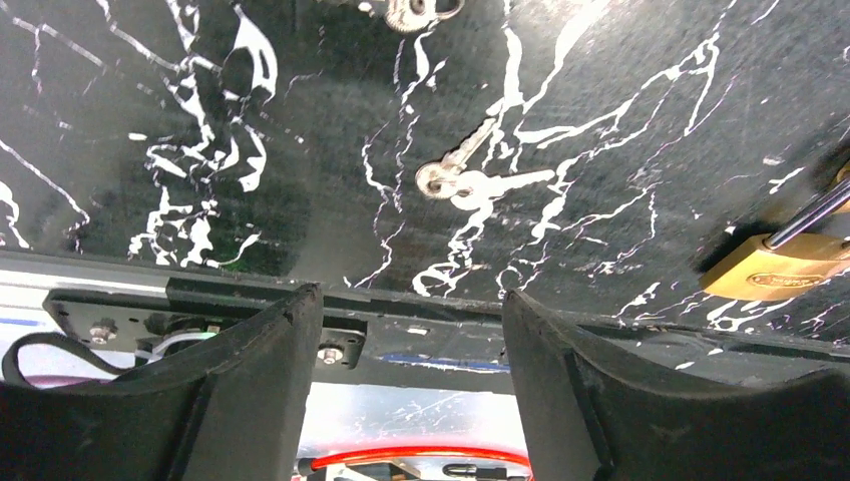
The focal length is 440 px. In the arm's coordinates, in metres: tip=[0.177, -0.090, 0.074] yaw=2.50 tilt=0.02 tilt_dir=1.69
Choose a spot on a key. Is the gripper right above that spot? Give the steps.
Key: at (438, 174)
Spot straight below the gripper: (409, 176)
Offset right in the picture: about 0.012 m
Offset up in the picture: about 0.003 m
Picture right, in the arm's axes = (cos(yaw), sin(yaw)) = (cos(2.50), sin(2.50)) = (-0.801, 0.598)
Picture up, in the arm's axes = (-sin(yaw), cos(yaw)) = (-0.598, -0.801)
Move = offset right * picture right + offset up * picture up = 0.012 * (-0.801, 0.598) + 0.003 * (-0.598, -0.801) = (-0.011, 0.005) m
New position = tip + move = (0.177, -0.090) + (-0.011, 0.005) = (0.166, -0.085) m
Length of the move = sqrt((-0.011)^2 + 0.005^2) = 0.012 m
Lined up (within 0.02 m)? 0.012 < 0.02, so yes
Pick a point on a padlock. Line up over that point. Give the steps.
Padlock: at (783, 263)
Spot straight below the gripper: (409, 176)
Offset right in the picture: about 0.185 m
Offset up in the picture: about -0.044 m
Picture right, in the arm's axes = (cos(yaw), sin(yaw)) = (cos(2.50), sin(2.50)) = (-0.801, 0.598)
Picture up, in the arm's axes = (-sin(yaw), cos(yaw)) = (-0.598, -0.801)
Move = offset right * picture right + offset up * picture up = 0.185 * (-0.801, 0.598) + (-0.044) * (-0.598, -0.801) = (-0.122, 0.146) m
New position = tip + move = (0.177, -0.090) + (-0.122, 0.146) = (0.055, 0.056) m
Length of the move = sqrt((-0.122)^2 + 0.146^2) = 0.190 m
Already lined up (within 0.02 m)? 0.190 >= 0.02, so no
